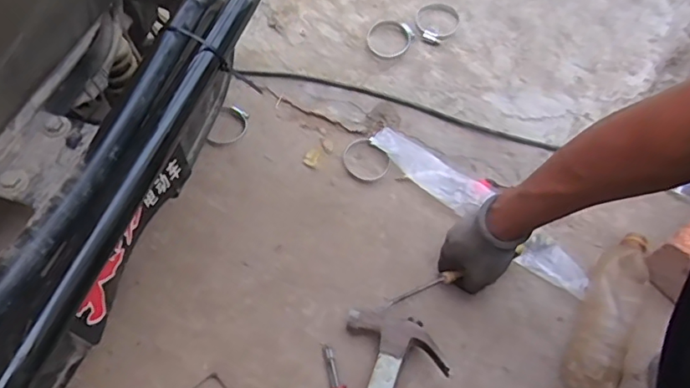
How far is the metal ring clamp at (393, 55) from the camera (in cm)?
82.8
